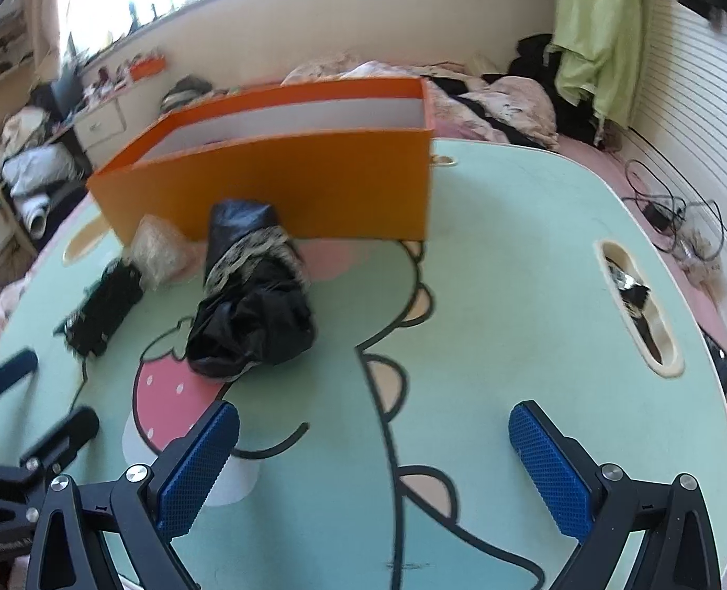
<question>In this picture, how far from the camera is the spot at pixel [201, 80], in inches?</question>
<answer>approximately 43.5 in</answer>
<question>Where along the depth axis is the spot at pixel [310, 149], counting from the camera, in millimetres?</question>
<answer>approximately 134 mm</answer>
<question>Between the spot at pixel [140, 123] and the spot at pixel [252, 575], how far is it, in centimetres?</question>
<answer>approximately 159.9 cm</answer>
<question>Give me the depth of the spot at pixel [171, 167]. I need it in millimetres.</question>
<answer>approximately 143 mm</answer>
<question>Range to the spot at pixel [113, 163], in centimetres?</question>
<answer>approximately 17.3 cm</answer>
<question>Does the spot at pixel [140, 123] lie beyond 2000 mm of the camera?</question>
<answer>no</answer>
